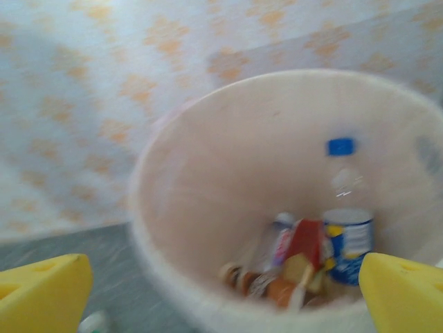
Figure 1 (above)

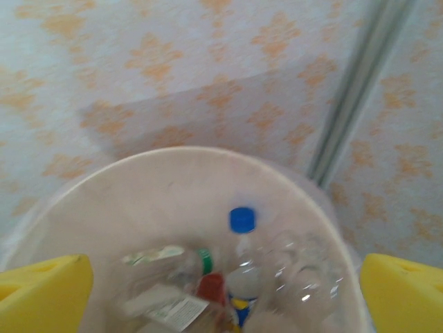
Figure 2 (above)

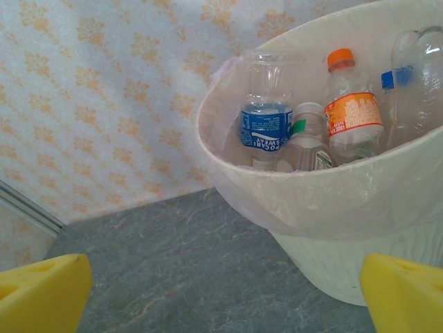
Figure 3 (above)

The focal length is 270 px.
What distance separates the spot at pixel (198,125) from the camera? 28.3 cm
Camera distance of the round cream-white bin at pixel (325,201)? 18.0 cm
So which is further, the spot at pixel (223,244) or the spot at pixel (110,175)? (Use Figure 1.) The spot at pixel (110,175)
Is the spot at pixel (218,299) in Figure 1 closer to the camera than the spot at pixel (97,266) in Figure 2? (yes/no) Yes
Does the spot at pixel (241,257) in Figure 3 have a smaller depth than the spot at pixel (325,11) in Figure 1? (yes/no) No
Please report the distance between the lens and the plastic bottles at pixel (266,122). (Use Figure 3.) 33.2 cm
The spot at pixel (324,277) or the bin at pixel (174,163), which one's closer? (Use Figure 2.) The spot at pixel (324,277)
